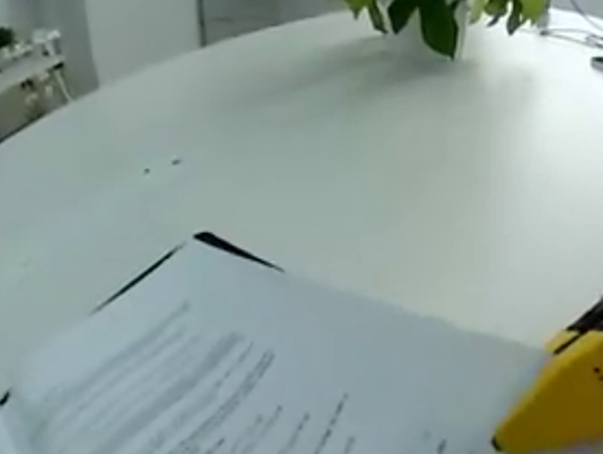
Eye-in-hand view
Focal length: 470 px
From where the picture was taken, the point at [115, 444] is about 0.199 m away.
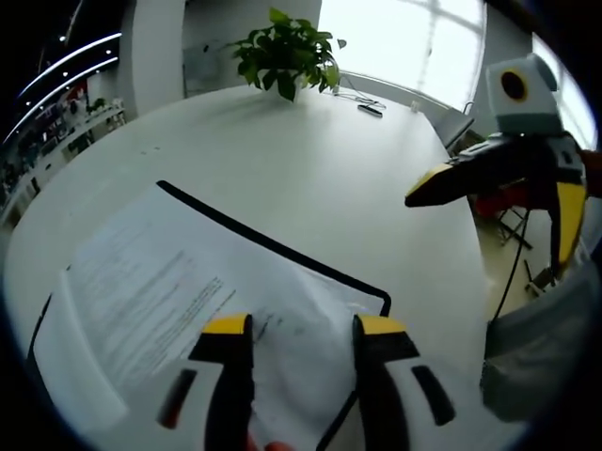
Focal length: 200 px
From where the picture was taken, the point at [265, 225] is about 0.191 m away.
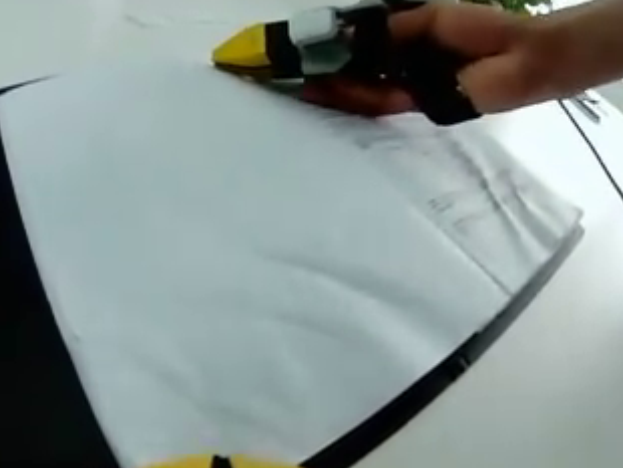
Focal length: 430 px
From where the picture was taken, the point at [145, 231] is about 0.172 m away.
